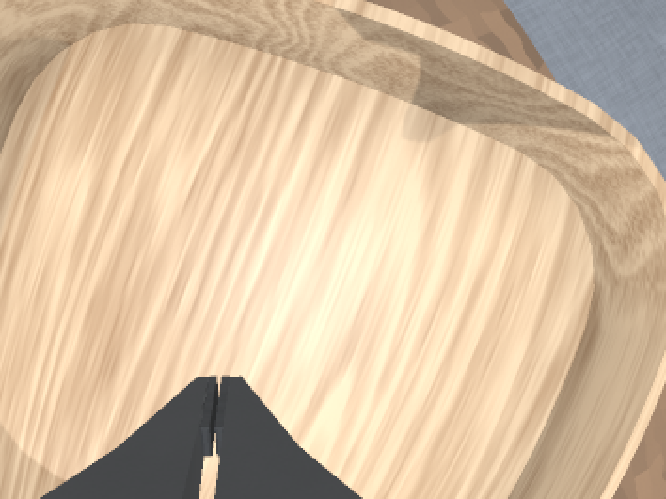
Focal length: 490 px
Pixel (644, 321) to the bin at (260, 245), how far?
14.2 cm.
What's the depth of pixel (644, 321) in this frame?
14.7 cm.
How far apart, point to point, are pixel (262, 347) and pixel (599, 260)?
13.9 cm.
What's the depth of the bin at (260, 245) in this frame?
17.9 cm.
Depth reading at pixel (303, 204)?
18.0 cm.
